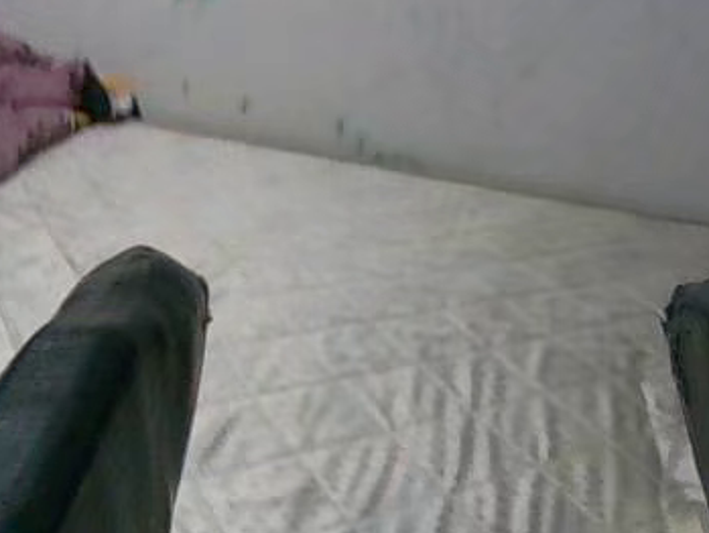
<question>Please verify whether the lens is less than 0.47 metres from pixel 228,330. True or false?</question>
<answer>false</answer>
<question>what is distance between pixel 531,428 and pixel 701,411
(in meters) A rough figure will do. Digits only.</question>
<answer>0.73</answer>
<question>how much deeper in the frame is pixel 474,336 than pixel 701,411
(in meters) A rough figure will do. Digits only.</question>
<answer>0.86</answer>
<question>Find the distance between pixel 531,428 and the camera. (in meters) A rough figure will do. Digits only.</question>
<answer>0.80</answer>
<question>quick q: pixel 348,381 under 0.4 metres from the cam? True or false?</question>
<answer>false</answer>
<question>Camera-to-pixel 66,367 range? (in meters) A rough figure will do. Digits only.</question>
<answer>0.07</answer>
<question>How far away from the viewer does pixel 155,531 sit? (in meters) A rough figure will do. Digits only.</question>
<answer>0.08</answer>
